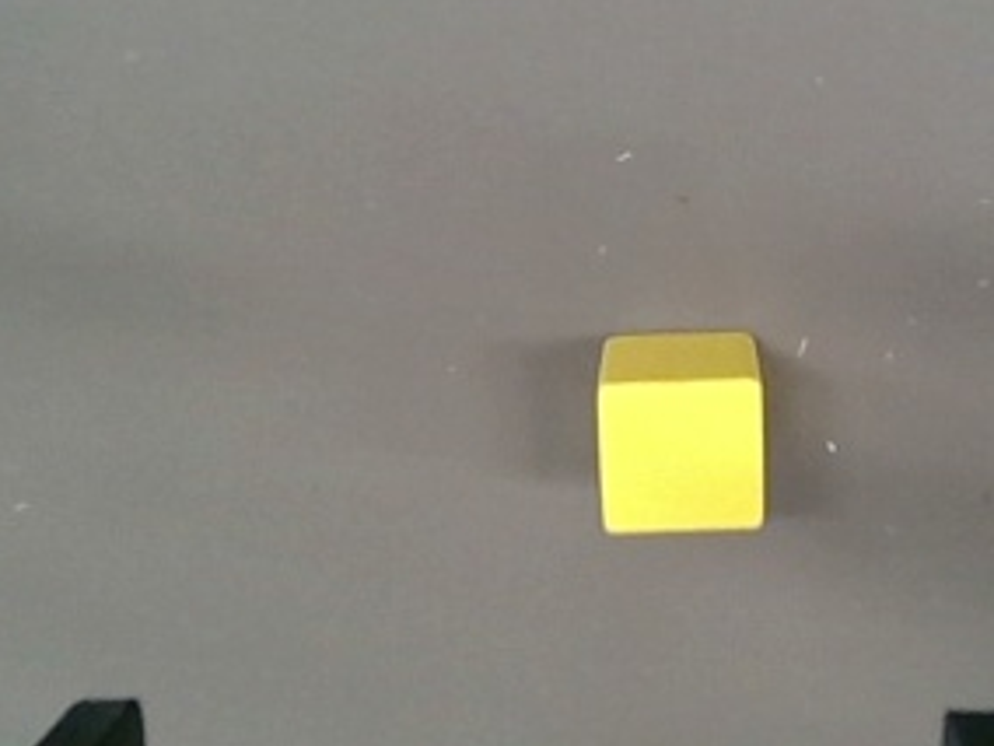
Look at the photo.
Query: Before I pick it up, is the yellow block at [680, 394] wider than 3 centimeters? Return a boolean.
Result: true
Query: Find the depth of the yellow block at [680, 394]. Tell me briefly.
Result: From where the picture was taken, the yellow block at [680, 394] is about 40.5 centimeters away.
